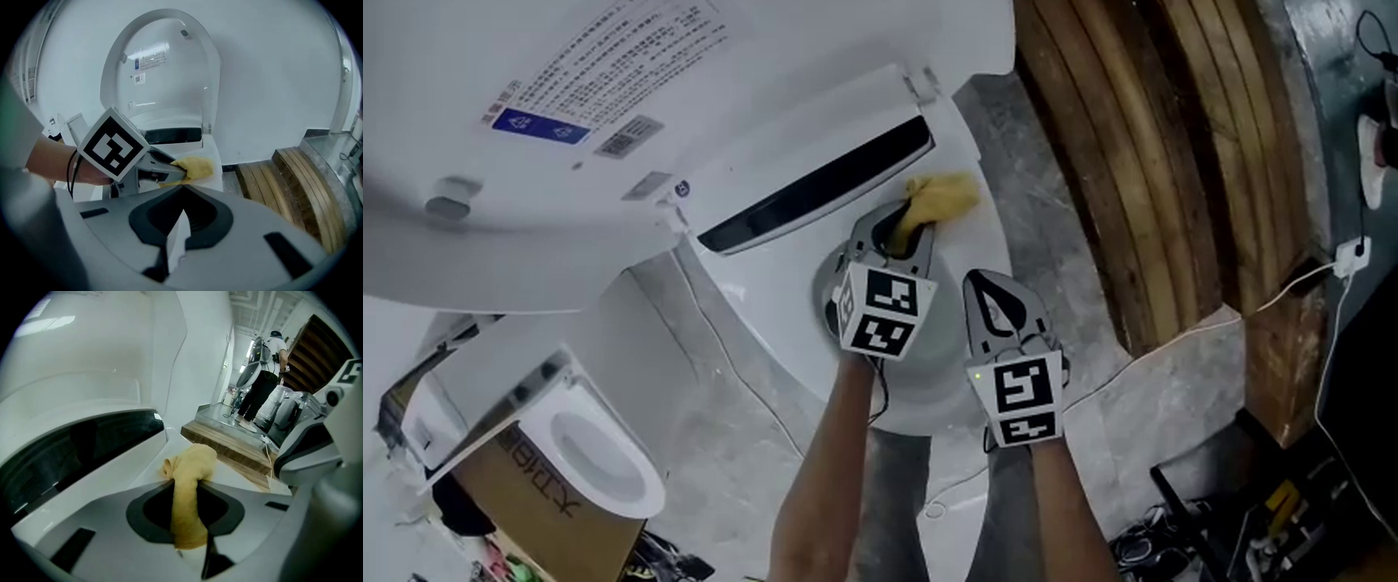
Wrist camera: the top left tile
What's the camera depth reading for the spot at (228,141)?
510 mm

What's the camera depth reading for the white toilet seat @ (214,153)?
224 mm

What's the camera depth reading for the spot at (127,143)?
85 mm

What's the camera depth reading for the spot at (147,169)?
113 mm

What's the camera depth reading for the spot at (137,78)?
258 mm

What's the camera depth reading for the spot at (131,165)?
93 mm

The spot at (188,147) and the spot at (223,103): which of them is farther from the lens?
the spot at (223,103)

